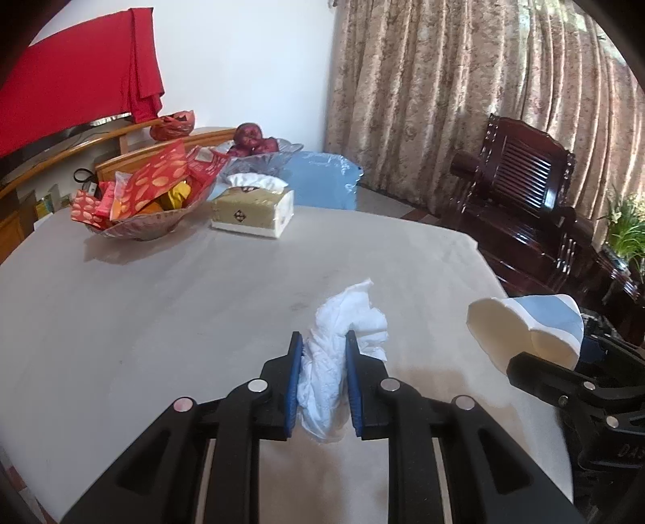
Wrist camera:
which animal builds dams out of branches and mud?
the beaver
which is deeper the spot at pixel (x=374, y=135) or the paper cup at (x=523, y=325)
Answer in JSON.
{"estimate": "spot at pixel (x=374, y=135)"}
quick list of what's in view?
A table with a tissue box, a bowl of red-wrapped snacks, a bowl of dark red round produce and a crumpled tissue, plus gripper arms, a paper cup, a dark wooden chair, curtains and a plant.
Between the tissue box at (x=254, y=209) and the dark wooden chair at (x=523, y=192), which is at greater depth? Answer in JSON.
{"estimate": "dark wooden chair"}
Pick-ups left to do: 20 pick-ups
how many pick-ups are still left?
20 pick-ups
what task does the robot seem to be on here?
moving a crumpled tissue
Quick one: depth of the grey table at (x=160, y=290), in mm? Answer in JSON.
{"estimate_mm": 258}
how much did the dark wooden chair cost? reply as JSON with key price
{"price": "can't tell from the photo"}
